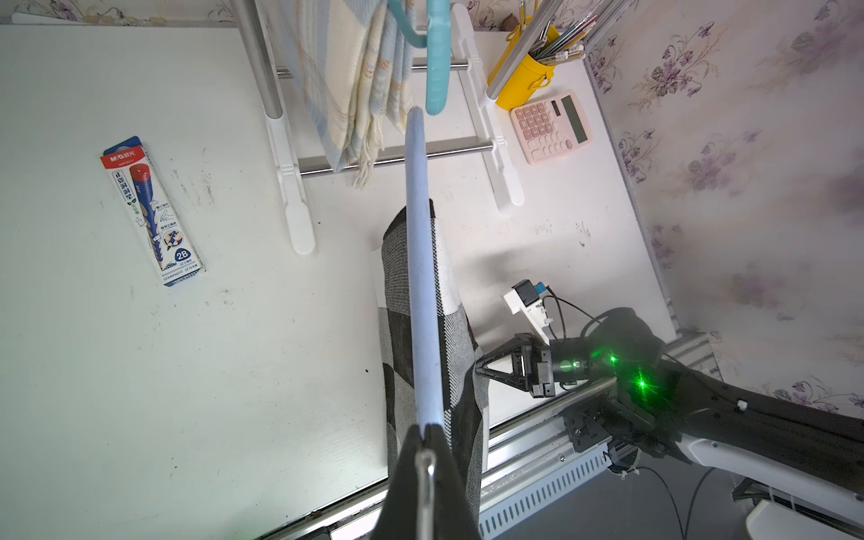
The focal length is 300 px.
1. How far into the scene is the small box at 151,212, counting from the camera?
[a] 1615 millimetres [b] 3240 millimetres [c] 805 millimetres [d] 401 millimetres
[d] 401 millimetres
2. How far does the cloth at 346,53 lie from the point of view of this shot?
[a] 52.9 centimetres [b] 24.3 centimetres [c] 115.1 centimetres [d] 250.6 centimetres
[b] 24.3 centimetres
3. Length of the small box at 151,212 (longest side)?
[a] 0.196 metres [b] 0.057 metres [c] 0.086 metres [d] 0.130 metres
[a] 0.196 metres
